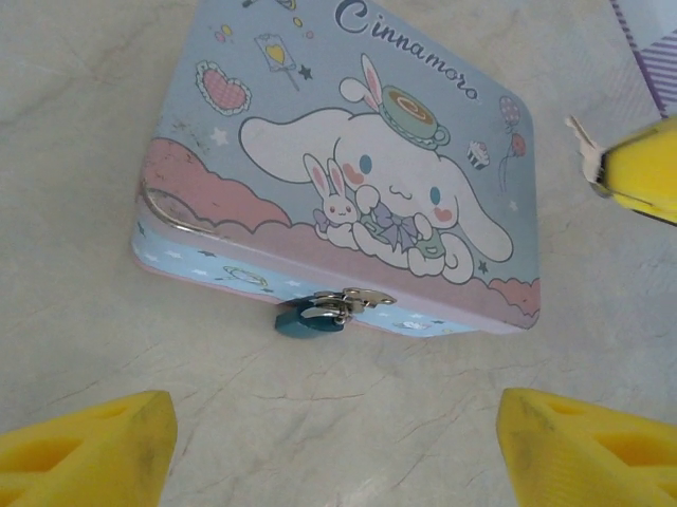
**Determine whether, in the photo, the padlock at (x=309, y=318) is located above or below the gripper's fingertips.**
Above

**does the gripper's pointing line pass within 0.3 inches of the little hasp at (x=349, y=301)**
No

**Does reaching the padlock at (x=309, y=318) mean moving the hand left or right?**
left

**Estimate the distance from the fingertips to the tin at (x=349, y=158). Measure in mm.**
94

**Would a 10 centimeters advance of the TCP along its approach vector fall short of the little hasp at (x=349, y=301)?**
No

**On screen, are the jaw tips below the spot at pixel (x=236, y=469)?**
No

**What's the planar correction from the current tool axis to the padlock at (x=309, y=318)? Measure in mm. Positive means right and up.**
(-11, -31)

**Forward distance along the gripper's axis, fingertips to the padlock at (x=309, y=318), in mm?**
81

